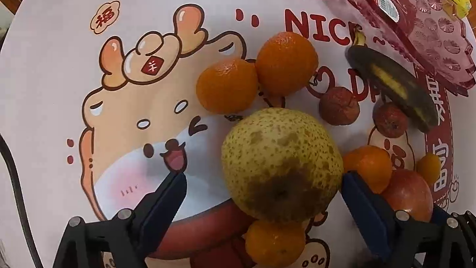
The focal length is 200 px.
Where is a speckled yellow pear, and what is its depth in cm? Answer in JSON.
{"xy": [281, 165], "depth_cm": 8.6}
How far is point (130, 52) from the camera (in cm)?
13.5
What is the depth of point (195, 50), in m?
0.146
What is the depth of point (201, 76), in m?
0.117
